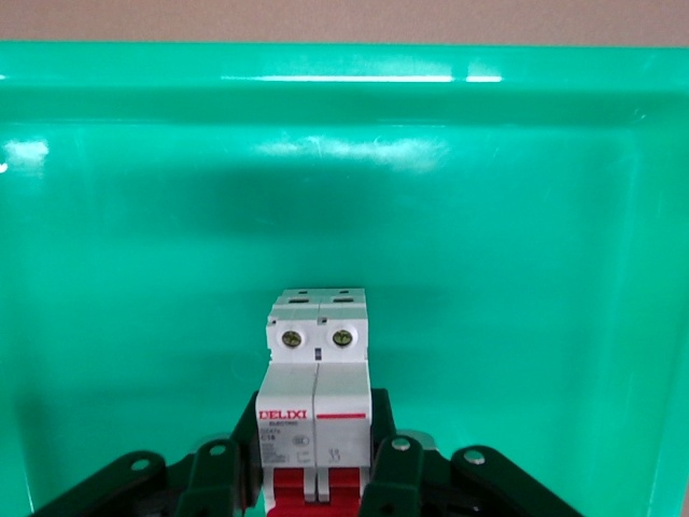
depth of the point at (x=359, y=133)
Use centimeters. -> 16.9
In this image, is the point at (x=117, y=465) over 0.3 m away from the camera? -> no
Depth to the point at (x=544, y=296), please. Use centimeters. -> 18.8
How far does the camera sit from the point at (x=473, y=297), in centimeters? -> 18.8
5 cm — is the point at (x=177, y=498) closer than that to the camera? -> no
